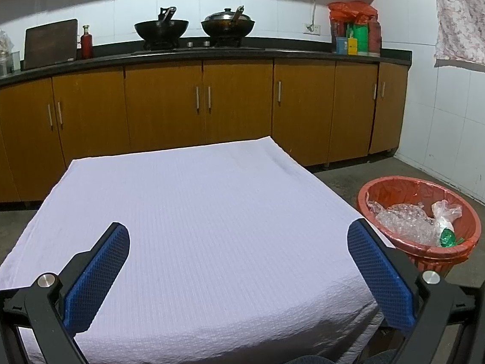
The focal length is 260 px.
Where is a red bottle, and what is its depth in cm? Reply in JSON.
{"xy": [85, 40], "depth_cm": 139.2}
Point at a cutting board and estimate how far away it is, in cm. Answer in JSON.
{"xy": [49, 43], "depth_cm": 131.8}
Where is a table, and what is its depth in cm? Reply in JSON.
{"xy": [196, 211], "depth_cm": 43.4}
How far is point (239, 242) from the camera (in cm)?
36.1
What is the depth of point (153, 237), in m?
0.364
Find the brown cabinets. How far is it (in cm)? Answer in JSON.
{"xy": [163, 109], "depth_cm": 124.0}
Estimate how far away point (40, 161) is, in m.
1.100
